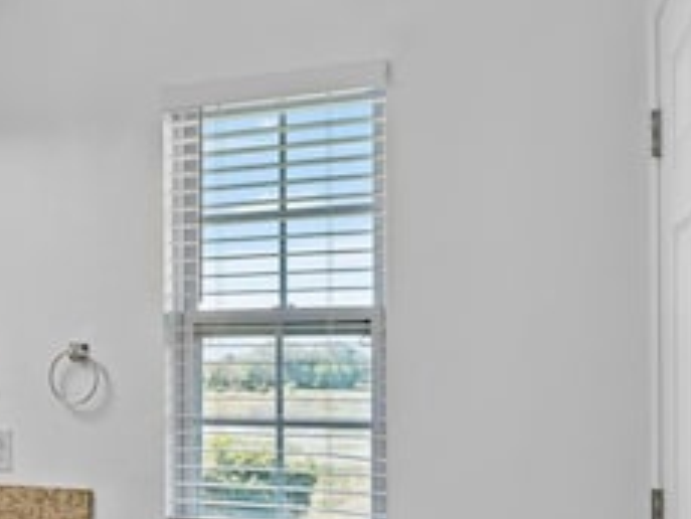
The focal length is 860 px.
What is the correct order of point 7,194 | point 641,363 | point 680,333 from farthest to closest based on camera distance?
point 7,194
point 641,363
point 680,333

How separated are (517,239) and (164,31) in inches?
43.0

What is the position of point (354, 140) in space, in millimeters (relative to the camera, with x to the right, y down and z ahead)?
(4, -288, 2251)

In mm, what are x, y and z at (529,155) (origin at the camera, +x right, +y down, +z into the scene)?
(402, -225, 2135)

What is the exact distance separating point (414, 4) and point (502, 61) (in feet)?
0.85

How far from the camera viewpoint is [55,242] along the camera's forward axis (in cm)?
236

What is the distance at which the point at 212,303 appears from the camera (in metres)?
2.30

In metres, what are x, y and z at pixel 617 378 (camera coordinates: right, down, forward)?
(0.58, 0.28, 2.02)

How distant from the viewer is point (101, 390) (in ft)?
7.49

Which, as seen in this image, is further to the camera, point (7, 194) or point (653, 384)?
point (7, 194)

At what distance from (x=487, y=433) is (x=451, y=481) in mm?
144

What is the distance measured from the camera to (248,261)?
7.50 ft

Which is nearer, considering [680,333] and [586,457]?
[680,333]

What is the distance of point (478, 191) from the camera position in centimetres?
215

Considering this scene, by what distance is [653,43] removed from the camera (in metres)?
2.02

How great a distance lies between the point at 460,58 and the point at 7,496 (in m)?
1.68

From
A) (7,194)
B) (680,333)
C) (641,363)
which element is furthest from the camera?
(7,194)

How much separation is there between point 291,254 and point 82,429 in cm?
76

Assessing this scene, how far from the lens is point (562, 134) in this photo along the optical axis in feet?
6.97

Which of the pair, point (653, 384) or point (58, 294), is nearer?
point (653, 384)

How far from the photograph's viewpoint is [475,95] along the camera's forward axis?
218cm

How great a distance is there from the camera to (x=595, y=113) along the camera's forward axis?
211cm

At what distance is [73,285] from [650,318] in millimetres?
1450
